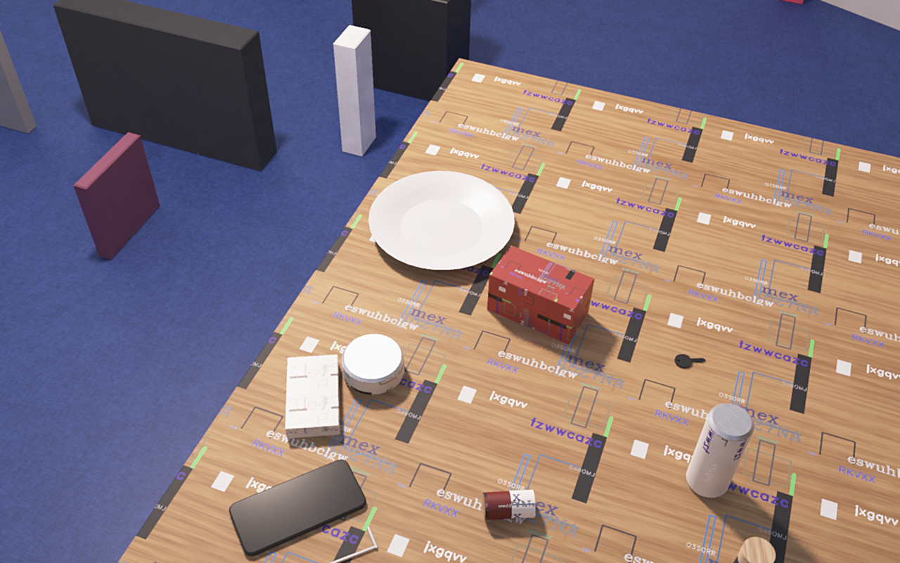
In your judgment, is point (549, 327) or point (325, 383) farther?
point (549, 327)

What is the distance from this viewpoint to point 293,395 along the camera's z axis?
1217 mm

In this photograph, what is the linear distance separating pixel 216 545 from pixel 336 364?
286mm

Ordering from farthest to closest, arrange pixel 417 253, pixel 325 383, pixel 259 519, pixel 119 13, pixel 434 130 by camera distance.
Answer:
pixel 119 13
pixel 434 130
pixel 417 253
pixel 325 383
pixel 259 519

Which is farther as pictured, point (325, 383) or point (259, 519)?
point (325, 383)

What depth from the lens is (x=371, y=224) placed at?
144.5 centimetres

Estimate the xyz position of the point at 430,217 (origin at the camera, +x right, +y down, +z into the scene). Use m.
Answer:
(-0.031, -0.103, 1.488)

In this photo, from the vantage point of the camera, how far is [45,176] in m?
2.951

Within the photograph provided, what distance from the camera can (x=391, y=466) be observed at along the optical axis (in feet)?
3.834

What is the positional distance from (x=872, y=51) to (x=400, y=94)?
1847mm

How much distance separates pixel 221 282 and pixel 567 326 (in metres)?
1.589

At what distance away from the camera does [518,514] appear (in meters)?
1.102

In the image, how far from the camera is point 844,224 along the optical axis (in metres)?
1.500

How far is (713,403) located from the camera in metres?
1.246

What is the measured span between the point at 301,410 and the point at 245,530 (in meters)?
0.174

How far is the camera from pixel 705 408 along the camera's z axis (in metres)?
1.240

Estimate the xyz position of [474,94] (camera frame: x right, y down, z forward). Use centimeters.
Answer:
(4.7, -35.3, 173.3)
